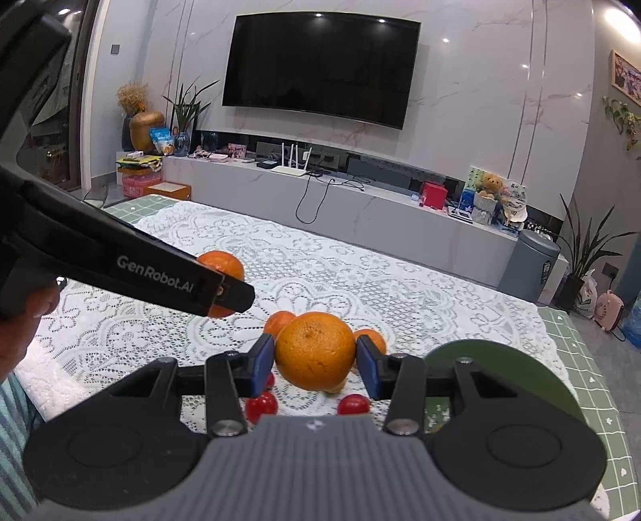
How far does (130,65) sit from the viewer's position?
6.112 feet

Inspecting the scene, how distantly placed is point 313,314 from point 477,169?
179.0 cm

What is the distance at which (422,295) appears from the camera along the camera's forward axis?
1.641 ft

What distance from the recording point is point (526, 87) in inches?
47.66

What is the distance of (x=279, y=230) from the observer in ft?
2.149

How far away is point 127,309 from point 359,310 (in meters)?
0.326

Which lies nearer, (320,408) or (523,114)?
(320,408)

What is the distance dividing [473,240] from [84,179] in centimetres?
306.8

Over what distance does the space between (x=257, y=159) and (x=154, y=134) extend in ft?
2.920

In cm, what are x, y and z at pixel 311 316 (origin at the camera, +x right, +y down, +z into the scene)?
(-0.3, 2.4, 15.5)

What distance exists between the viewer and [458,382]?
0.248 feet

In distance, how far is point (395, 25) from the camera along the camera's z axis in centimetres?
124.9

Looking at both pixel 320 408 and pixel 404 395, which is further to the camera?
pixel 320 408

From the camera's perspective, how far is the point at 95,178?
2122 millimetres

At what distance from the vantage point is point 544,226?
1.509 metres

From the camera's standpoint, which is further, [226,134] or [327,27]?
[226,134]

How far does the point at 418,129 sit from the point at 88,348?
1814 millimetres

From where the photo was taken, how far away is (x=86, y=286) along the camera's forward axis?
0.358 meters

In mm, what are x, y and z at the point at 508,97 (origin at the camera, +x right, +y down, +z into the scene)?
(1138, -1020, 1284)

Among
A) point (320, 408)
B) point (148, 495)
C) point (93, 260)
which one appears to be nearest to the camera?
point (148, 495)

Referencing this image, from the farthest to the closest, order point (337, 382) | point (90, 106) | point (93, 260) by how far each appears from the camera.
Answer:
point (90, 106) → point (337, 382) → point (93, 260)

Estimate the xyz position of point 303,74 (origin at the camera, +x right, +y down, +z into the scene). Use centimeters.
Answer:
(-7.7, -118.7, 154.9)

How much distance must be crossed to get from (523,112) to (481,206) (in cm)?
68.0
